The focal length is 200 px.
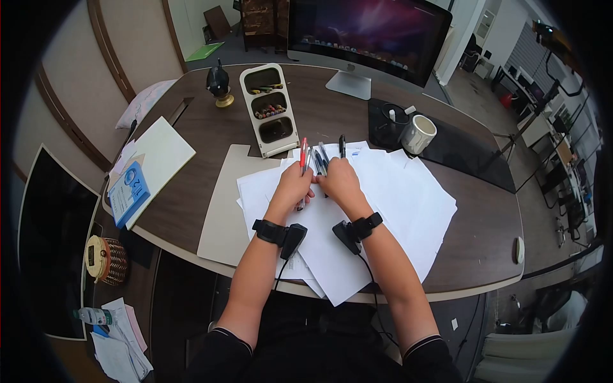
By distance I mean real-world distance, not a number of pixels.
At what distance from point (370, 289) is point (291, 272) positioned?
0.582 ft

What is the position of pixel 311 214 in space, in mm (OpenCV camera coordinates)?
(3, 46, 433)

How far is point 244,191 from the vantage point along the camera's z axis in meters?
0.45

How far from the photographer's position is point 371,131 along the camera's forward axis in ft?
1.85

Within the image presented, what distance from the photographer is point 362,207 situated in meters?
0.34

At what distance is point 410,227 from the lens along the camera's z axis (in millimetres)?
427

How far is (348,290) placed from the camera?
36.3 cm

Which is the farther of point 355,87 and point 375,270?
point 355,87

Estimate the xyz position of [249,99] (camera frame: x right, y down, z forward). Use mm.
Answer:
(-143, -220, 405)

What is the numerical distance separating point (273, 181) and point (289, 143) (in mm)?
112

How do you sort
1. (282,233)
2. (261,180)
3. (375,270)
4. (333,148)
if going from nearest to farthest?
(375,270) < (282,233) < (261,180) < (333,148)

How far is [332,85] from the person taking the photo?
661mm

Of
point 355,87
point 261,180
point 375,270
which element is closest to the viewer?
point 375,270

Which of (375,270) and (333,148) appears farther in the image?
(333,148)

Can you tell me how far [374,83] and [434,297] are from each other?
0.82 m

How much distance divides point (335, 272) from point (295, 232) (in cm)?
12.6

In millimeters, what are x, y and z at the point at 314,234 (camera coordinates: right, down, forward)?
(8, 88, 414)

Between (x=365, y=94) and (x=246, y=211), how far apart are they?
0.59 metres

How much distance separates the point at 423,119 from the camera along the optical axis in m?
0.49

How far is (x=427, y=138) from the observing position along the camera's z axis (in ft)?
1.53

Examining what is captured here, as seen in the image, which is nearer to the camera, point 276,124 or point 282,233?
point 282,233

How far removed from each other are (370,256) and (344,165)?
0.601 ft

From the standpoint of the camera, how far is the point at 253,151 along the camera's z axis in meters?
0.51
